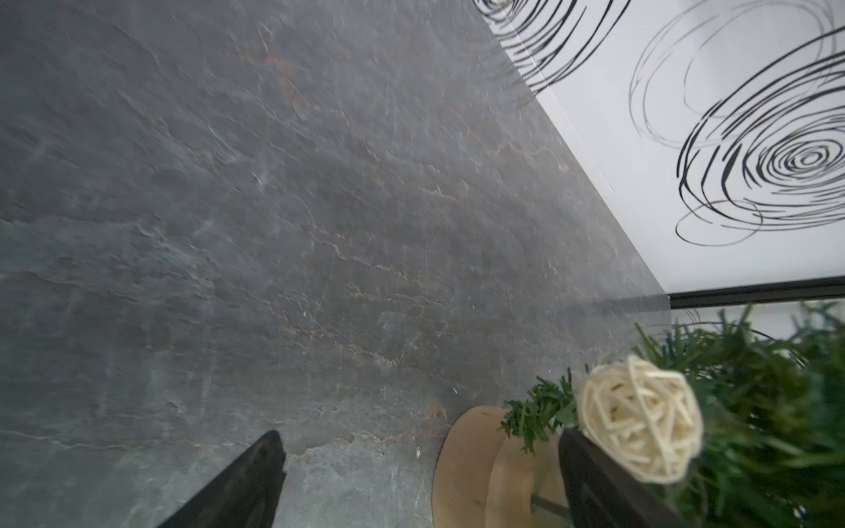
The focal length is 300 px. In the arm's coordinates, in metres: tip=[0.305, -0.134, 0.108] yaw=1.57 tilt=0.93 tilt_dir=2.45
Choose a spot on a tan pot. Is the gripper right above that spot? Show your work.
Tan pot: pixel (488, 477)
Where the gripper would land: (306, 388)
Gap right in the picture ≈ 0.097 m
Gap up in the picture ≈ -0.053 m
Picture right, in the arm's axes = (cos(yaw), sin(yaw)) = (cos(1.57), sin(1.57)) = (0.001, 1.000)
Picture up, in the arm's axes = (-sin(yaw), cos(yaw)) = (-1.000, 0.001)
Move = gap right × picture right + gap up × picture up = 0.097 × (0.001, 1.000) + (-0.053) × (-1.000, 0.001) = (0.053, 0.097) m
Goal = tip + move = (0.305, -0.134) + (0.053, 0.097) = (0.358, -0.037) m
Length of the move = √(0.053² + 0.097²) = 0.111 m
Lined up (within 0.02 m)? 0.111 ≥ 0.02, so no
